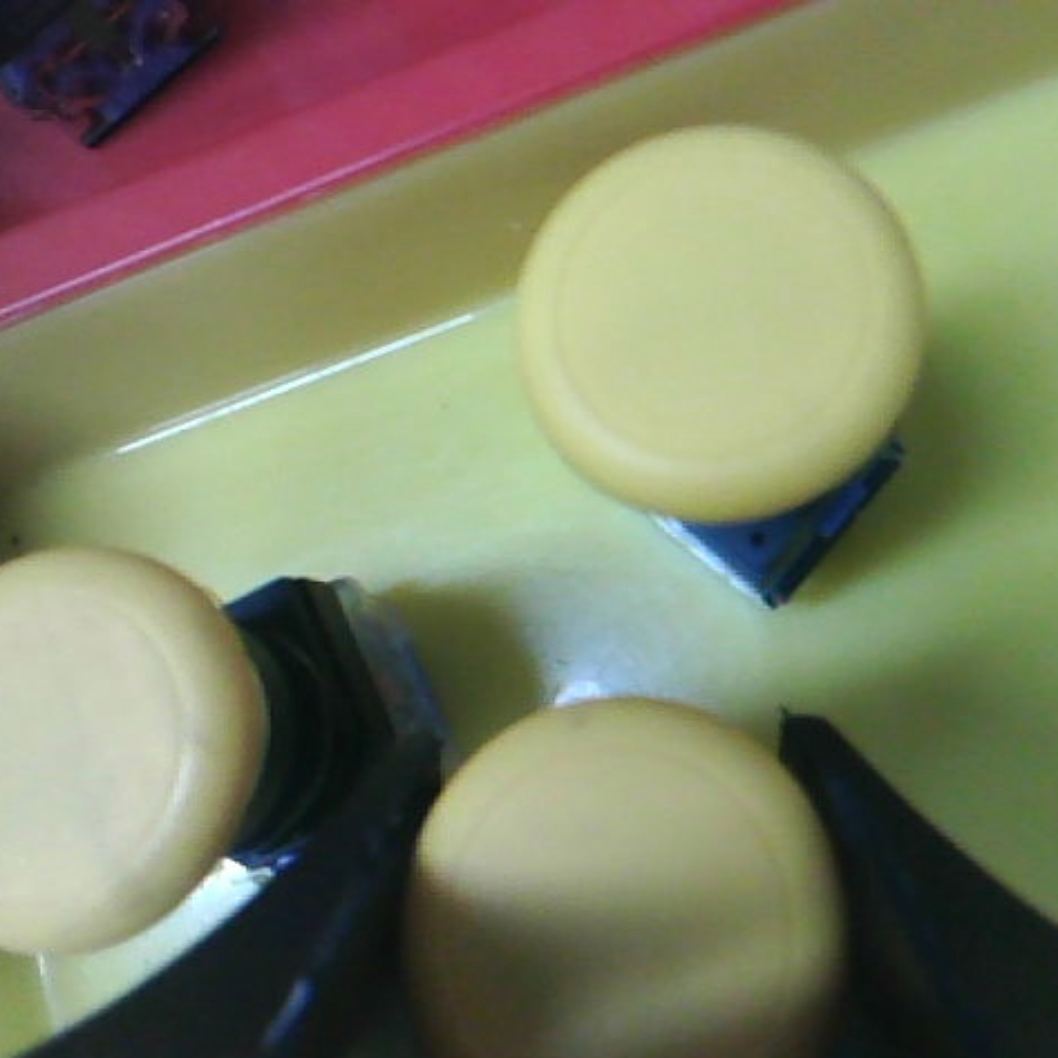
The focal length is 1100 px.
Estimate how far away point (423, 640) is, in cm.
17.9
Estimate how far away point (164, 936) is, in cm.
17.7
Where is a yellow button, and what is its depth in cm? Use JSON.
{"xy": [81, 725], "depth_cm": 10.5}
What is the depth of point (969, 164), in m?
0.180
